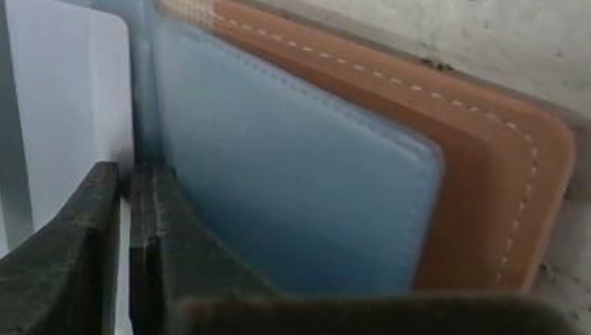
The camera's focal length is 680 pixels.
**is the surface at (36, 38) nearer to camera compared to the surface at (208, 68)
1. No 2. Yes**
1

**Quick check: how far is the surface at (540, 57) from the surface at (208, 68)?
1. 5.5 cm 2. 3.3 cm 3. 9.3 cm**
1

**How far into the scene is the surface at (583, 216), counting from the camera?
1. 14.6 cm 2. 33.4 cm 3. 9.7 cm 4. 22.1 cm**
3

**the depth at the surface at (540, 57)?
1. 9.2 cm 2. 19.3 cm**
1

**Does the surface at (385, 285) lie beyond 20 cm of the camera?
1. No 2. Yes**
1

